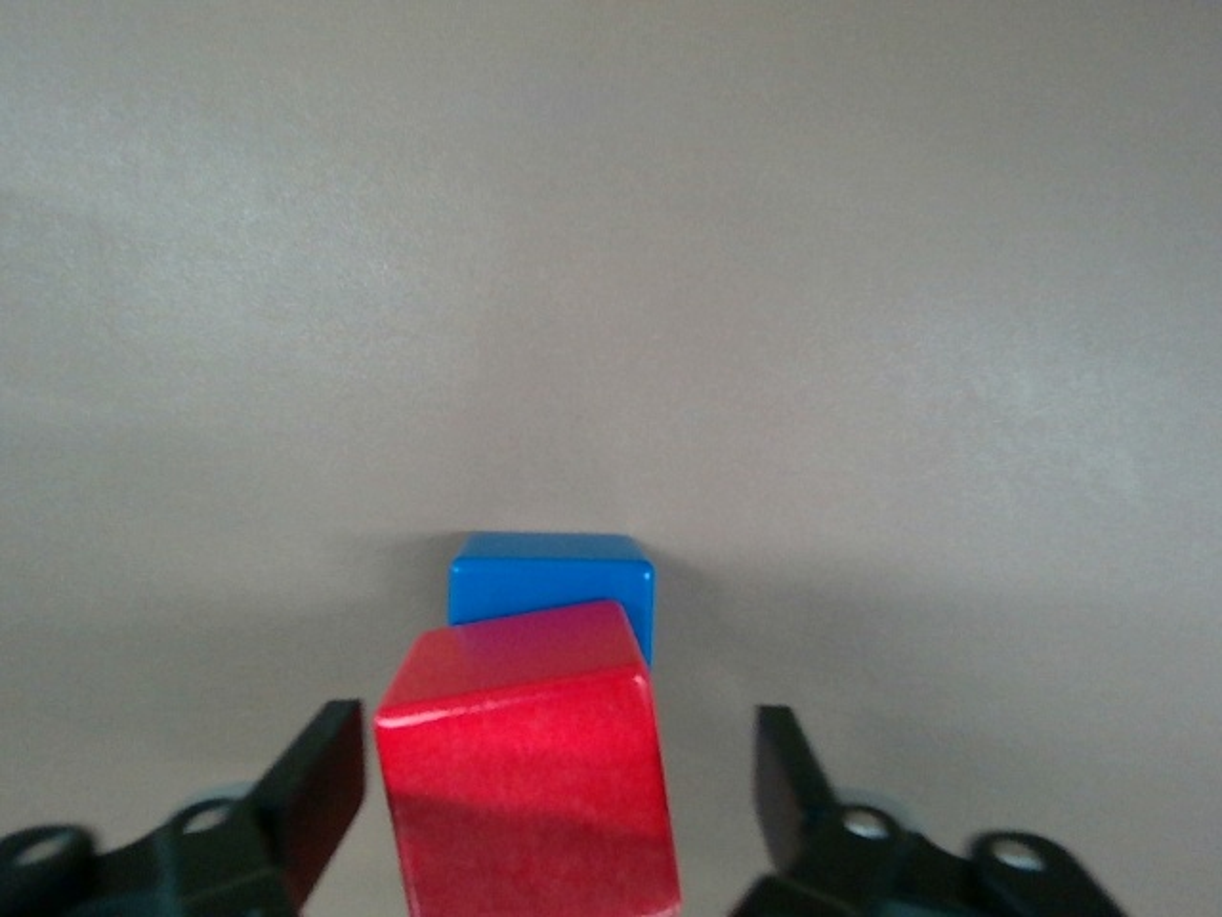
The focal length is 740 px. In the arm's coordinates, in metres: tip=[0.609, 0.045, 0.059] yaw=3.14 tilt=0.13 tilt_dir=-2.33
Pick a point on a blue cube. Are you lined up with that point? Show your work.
Blue cube: at (554, 583)
Spot straight below the gripper: (567, 730)
Gap right in the image ~ -0.002 m
Gap up in the image ~ 0.030 m
Image right, in the arm's axes = (cos(yaw), sin(yaw)) = (cos(3.14), sin(3.14)) = (-1.000, 0.002)
Image up, in the arm's axes = (-sin(yaw), cos(yaw)) = (-0.002, -1.000)
Move = gap right * image right + gap up * image up = -0.002 * (-1.000, 0.002) + 0.030 * (-0.002, -1.000) = (0.002, -0.030) m
Goal = tip + move = (0.609, 0.045) + (0.002, -0.030) = (0.611, 0.015) m
Distance to move = sqrt(0.002**2 + (-0.030)**2) = 0.030 m
Lined up (within 0.02 m)? 0.030 >= 0.02, so no
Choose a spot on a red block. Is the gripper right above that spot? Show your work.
Red block: at (526, 774)
Spot straight below the gripper: (567, 730)
Gap right in the image ~ -0.008 m
Gap up in the image ~ 0.005 m (measured parallel to the ground, though from here the point appears below the landing spot)
Image right, in the arm's axes = (cos(yaw), sin(yaw)) = (cos(3.14), sin(3.14)) = (-1.000, 0.002)
Image up, in the arm's axes = (-sin(yaw), cos(yaw)) = (-0.002, -1.000)
Move = gap right * image right + gap up * image up = -0.008 * (-1.000, 0.002) + 0.005 * (-0.002, -1.000) = (0.008, -0.005) m
Goal = tip + move = (0.609, 0.045) + (0.008, -0.005) = (0.617, 0.040) m
Distance to move = sqrt(0.008**2 + (-0.005)**2) = 0.009 m
Lined up (within 0.02 m)? 0.009 < 0.02, so yes
